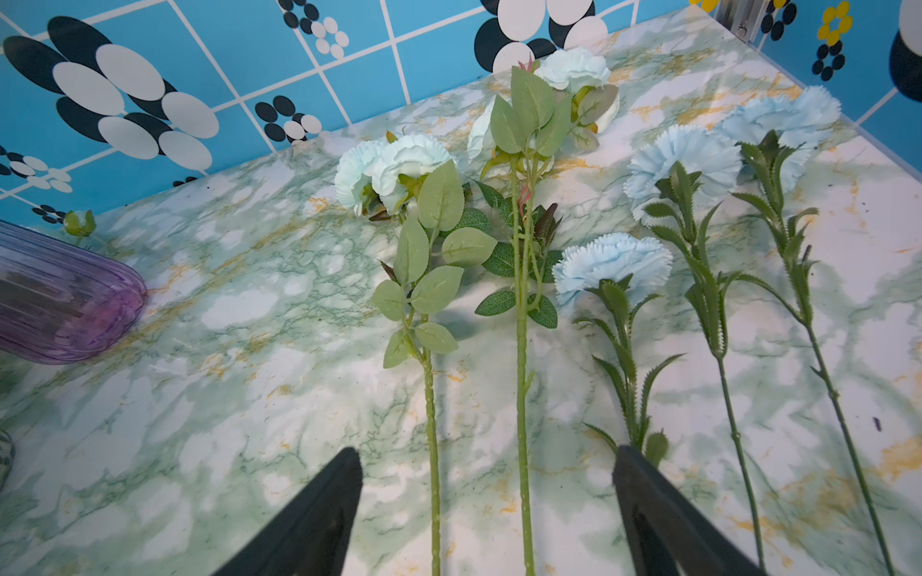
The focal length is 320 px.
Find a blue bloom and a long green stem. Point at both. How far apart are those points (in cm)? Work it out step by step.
Blue bloom: pixel (616, 255), depth ≈ 18.9 cm
Long green stem: pixel (734, 433), depth ≈ 17.6 cm
Offset across the image ≈ 11.0 cm
Depth offset = 18.9 − 17.6 = 1.3 cm
Straight-line distance = √(offset across the image² + depth offset²) = √(11.0² + 1.3²) = 11.1 cm
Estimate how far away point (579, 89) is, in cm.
27.5
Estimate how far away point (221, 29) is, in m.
0.350
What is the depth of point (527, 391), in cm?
19.4
